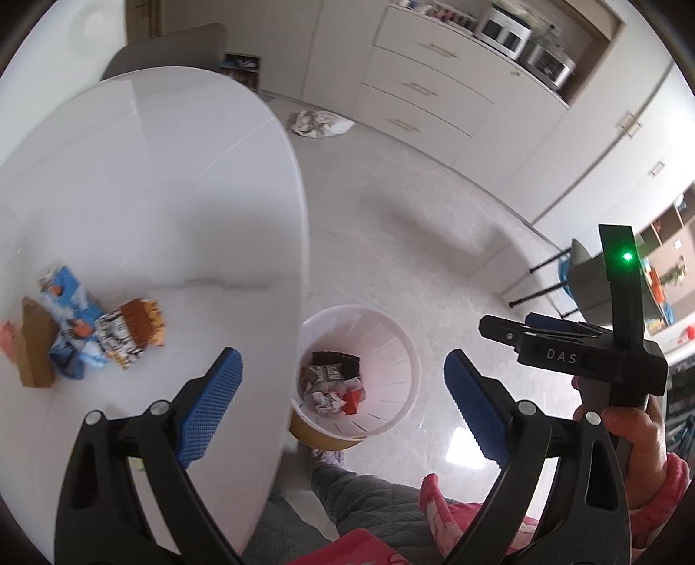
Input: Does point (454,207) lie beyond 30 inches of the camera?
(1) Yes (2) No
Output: 1
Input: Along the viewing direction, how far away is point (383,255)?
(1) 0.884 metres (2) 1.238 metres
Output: 2
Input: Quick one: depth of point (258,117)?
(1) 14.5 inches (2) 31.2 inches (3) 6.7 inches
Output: 1
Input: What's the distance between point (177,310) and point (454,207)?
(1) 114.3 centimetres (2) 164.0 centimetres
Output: 2
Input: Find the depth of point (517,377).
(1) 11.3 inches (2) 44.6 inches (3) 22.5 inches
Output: 2
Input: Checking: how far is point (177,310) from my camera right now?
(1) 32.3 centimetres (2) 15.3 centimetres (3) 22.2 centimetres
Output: 3
